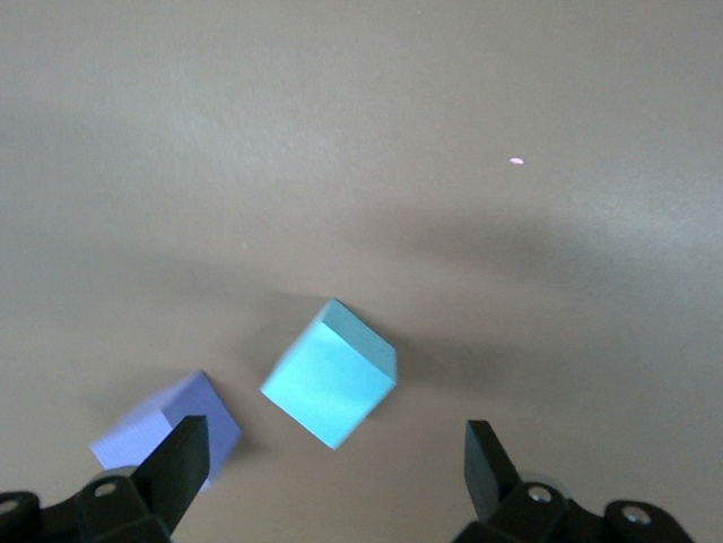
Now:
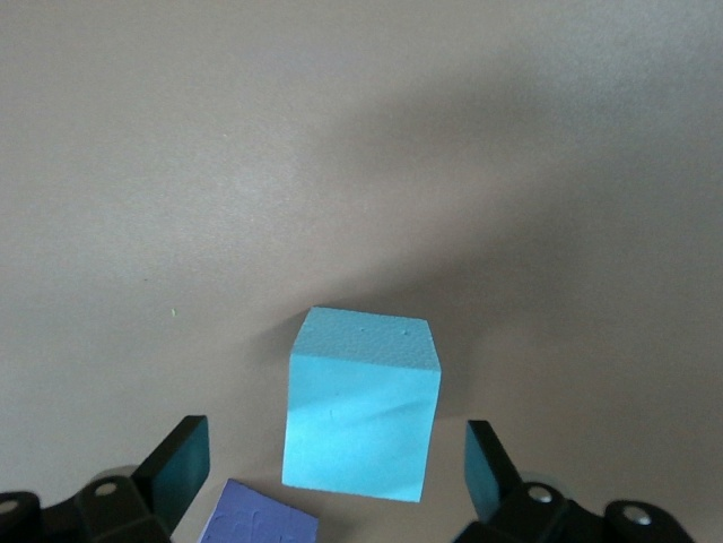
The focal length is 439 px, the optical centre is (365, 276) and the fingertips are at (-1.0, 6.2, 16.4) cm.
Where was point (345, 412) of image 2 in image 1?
[324, 371]
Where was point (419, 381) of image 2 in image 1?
[379, 380]
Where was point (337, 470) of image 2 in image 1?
[298, 402]
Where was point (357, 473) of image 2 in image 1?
[309, 412]
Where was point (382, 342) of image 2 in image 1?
[367, 345]
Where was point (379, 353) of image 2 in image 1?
[364, 351]
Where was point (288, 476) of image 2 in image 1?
[266, 388]
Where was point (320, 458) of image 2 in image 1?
[293, 389]
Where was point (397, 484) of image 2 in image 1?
[328, 432]
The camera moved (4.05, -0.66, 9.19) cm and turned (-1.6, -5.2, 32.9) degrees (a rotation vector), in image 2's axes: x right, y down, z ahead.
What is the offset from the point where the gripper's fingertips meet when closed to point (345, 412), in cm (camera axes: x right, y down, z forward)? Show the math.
Same point in image 1: (324, 371)
Lens distortion: small
Without the rotation = (324, 371) rotated by (1.6, 5.2, -32.9) degrees = (416, 355)
Parallax in x = 416 - 345 = 71 px
Pixels from centre = 416 - 365 = 51 px
Depth = (focal length · move right - pixels from centre · move ahead) / parallax = (439 · 4.05 - 51 · 9.19) / 71 = (1777.95 - 468.69) / 71 = 1309.26 / 71 = 18.4 cm
Right of the camera = (x - centre x) · depth / focal length = (345 - 365) · 18.4 / 439 = -0.8 cm
Down from the camera = (y - centre y) · depth / focal length = (412 - 276) · 18.4 / 439 = 5.7 cm
From the fingertips = (right, down, depth) - fingertips = (-0.8, 5.7, 18.4) - (-1.0, 6.2, 16.4) = (0.2, -0.5, 2.0) cm
Between the fingers? no
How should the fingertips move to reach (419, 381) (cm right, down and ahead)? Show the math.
Same point in image 1: (379, 380)
Lens distortion: small
Without the rotation = (379, 380) rotated by (1.6, 5.2, -32.9) degrees = (468, 333)
Parallax in x = 468 - 419 = 49 px
Pixels from centre = 468 - 365 = 103 px
Depth = (focal length · move right - pixels from centre · move ahead) / parallax = (439 · 4.05 - 103 · 9.19) / 49 = (1777.95 - 946.57) / 49 = 831.38 / 49 = 17.0 cm
Right of the camera = (x - centre x) · depth / focal length = (419 - 365) · 17.0 / 439 = 2.1 cm
Down from the camera = (y - centre y) · depth / focal length = (381 - 276) · 17.0 / 439 = 4.1 cm
From the fingertips = (right, down, depth) - fingertips = (2.1, 4.1, 17.0) - (-1.0, 6.2, 16.4) = (3.1, -2.1, 0.6) cm
Between the fingers? no
